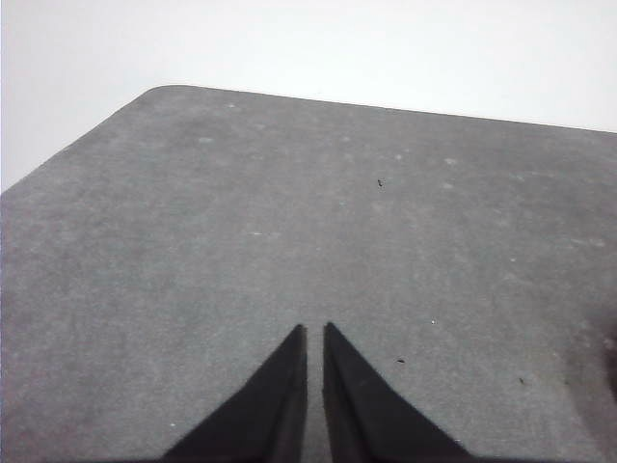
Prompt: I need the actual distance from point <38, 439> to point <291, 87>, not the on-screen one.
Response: The distance is about 59.6 centimetres.

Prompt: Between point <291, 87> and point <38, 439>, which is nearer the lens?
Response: Point <38, 439>, it seems.

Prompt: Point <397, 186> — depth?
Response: It's roughly 47.3 centimetres from the lens.

